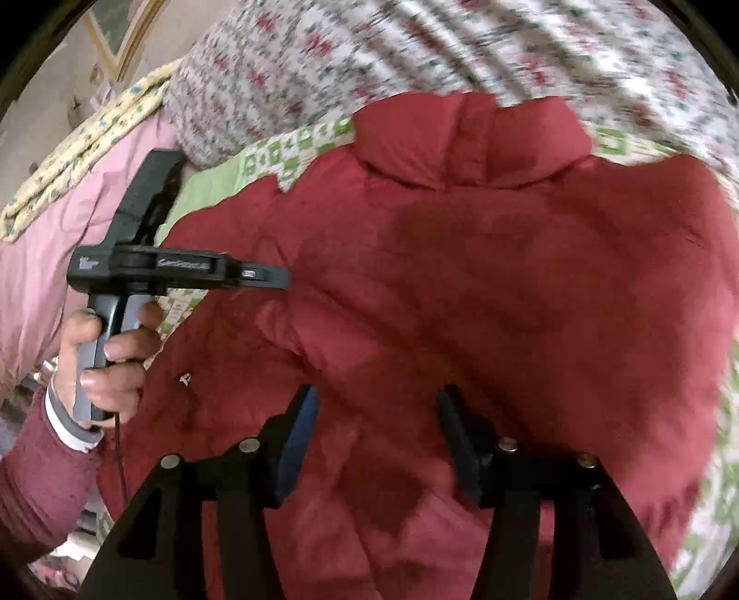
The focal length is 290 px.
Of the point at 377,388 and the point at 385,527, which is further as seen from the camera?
the point at 377,388

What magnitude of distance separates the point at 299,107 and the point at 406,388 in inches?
18.19

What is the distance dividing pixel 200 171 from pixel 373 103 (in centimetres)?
61.7

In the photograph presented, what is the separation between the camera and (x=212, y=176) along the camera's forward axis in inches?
22.37

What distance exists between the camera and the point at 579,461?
0.060 m

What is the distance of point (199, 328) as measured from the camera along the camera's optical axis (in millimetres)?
258

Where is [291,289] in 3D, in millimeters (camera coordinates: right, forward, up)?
(-70, 233, 22)

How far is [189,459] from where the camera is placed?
17.3 cm

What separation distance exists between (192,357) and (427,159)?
1.009 ft

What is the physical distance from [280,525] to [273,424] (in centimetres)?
10.0

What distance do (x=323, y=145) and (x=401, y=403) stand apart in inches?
16.07

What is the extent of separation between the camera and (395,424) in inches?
5.68

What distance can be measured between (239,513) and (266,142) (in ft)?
1.909

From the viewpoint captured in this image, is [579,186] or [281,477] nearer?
[281,477]

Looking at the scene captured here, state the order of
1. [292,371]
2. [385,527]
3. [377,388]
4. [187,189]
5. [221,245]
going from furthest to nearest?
1. [187,189]
2. [221,245]
3. [292,371]
4. [377,388]
5. [385,527]

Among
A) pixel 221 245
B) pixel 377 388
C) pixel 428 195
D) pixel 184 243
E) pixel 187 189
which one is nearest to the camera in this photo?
pixel 377 388

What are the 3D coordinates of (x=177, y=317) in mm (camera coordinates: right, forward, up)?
(-288, 344, -2)

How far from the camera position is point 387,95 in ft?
1.038

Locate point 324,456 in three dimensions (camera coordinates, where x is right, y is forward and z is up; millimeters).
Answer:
(-29, 151, -83)

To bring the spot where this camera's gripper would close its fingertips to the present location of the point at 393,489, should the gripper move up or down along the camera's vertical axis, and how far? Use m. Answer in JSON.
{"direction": "down", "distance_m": 0.050}

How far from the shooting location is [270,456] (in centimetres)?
7.3

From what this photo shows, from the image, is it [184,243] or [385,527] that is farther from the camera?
[184,243]

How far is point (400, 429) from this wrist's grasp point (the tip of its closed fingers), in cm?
2.9

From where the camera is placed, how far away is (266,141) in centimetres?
45.1

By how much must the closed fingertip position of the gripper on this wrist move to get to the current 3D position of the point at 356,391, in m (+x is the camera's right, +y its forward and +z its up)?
(-0.012, 0.035, -0.008)

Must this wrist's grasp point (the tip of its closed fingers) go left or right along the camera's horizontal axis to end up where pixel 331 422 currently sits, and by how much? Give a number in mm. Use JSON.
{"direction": "left", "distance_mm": 27}

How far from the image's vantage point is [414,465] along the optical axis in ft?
0.412
